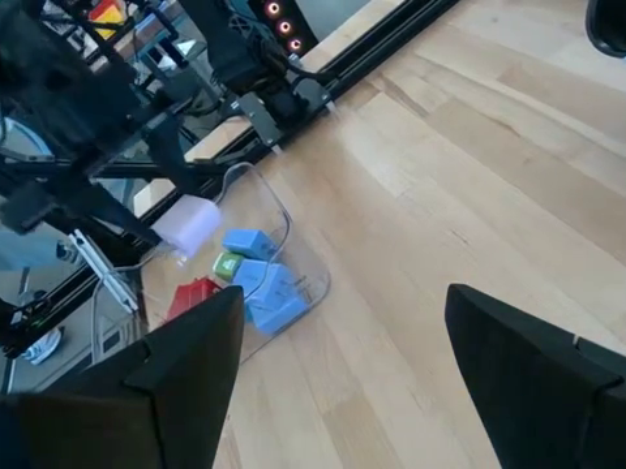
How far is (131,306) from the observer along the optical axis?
2.063ft

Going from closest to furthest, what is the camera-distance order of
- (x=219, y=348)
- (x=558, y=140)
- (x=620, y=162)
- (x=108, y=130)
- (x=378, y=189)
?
(x=219, y=348)
(x=108, y=130)
(x=620, y=162)
(x=558, y=140)
(x=378, y=189)

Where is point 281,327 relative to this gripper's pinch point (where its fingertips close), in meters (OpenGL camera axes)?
(-0.046, -0.086, -0.365)

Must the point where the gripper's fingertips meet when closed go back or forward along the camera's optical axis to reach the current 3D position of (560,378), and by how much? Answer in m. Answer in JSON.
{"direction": "back", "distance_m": 0.044}

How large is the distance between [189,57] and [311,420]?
297.1 centimetres

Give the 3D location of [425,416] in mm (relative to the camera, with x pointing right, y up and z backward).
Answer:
(93, -150, -348)

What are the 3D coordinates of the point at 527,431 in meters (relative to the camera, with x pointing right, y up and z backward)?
(0.038, -0.035, -0.075)

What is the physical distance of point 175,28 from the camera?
5.513 feet

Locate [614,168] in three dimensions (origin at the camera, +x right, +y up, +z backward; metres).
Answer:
(0.272, 0.060, -0.380)

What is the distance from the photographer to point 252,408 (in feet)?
1.433

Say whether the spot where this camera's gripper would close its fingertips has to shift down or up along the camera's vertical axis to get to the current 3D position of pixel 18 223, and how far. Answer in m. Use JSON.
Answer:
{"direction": "up", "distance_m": 0.025}

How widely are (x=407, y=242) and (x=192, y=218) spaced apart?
0.226m

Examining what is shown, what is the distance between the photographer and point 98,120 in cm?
30.8

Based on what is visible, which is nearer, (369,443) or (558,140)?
(369,443)

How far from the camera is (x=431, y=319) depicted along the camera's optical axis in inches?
15.40

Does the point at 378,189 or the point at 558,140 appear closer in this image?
the point at 558,140

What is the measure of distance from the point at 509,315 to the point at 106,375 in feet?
0.244

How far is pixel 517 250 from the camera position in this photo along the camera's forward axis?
38.5cm

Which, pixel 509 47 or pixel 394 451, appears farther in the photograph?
pixel 509 47

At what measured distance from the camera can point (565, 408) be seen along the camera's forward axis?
6.5 cm

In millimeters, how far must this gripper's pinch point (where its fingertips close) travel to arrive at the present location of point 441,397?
284

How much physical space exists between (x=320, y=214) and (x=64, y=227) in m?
0.394

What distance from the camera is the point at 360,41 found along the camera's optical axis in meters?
0.685

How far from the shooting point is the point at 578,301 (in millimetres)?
337

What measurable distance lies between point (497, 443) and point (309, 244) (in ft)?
1.458

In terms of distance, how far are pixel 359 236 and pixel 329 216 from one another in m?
0.060

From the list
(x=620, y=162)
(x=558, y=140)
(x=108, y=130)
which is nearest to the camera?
(x=108, y=130)
